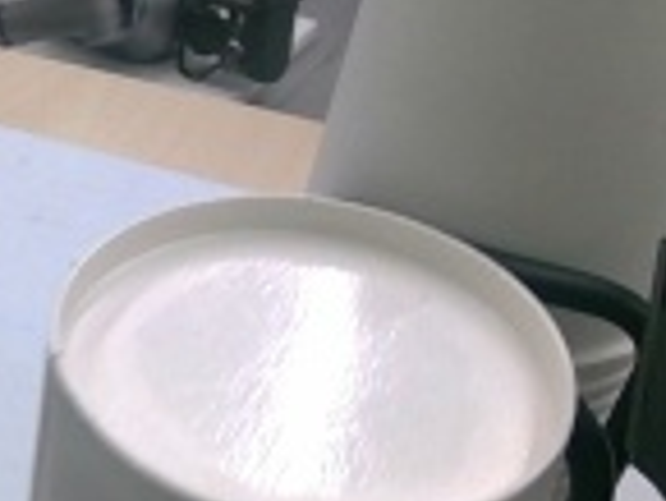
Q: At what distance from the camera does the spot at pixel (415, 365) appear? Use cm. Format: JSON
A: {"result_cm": 11.6}
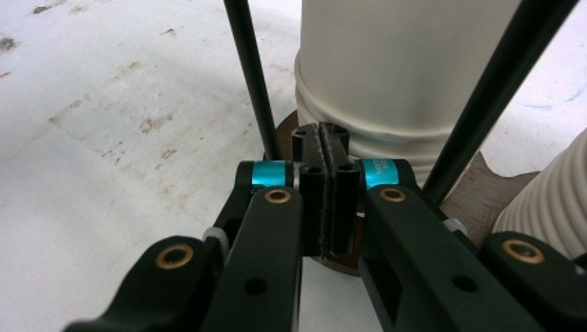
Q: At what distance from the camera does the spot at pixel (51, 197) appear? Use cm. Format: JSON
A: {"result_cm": 16.4}
